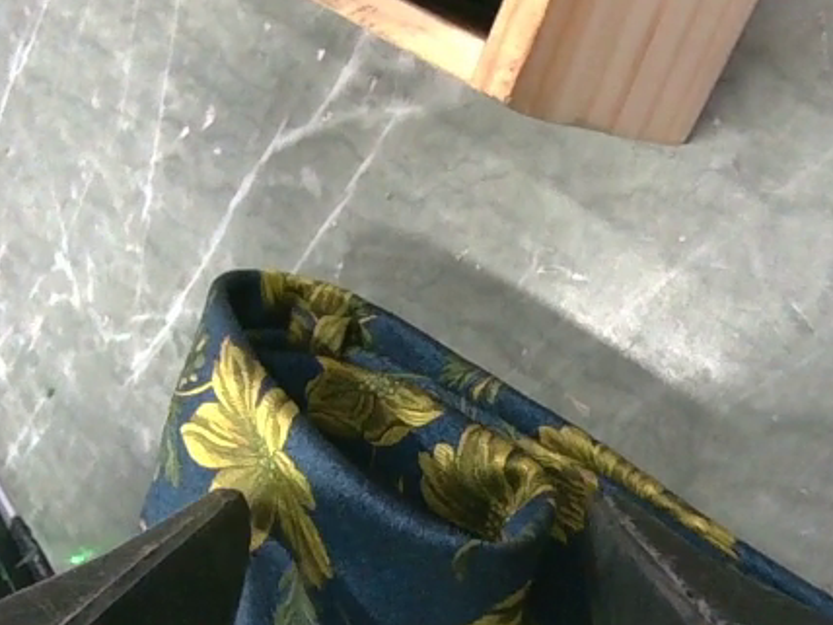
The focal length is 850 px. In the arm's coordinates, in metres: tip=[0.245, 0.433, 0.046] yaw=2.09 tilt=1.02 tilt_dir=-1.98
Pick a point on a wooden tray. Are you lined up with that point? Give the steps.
Wooden tray: pixel (600, 53)
Going straight down, the gripper lands at: (414, 510)
Gap right in the image: about 0.041 m
Gap up in the image: about 0.069 m
Image right, in the arm's axes = (cos(yaw), sin(yaw)) = (cos(2.09), sin(2.09)) = (-0.496, 0.868)
Image up, in the arm's axes = (-sin(yaw), cos(yaw)) = (-0.868, -0.496)
Move = gap right * image right + gap up * image up = 0.041 * (-0.496, 0.868) + 0.069 * (-0.868, -0.496) = (-0.080, 0.001) m
Target = tip + move = (0.245, 0.433) + (-0.080, 0.001) = (0.165, 0.434) m
Length of the move = sqrt((-0.080)^2 + 0.001^2) = 0.080 m
Lined up (within 0.02 m)? 0.080 >= 0.02, so no
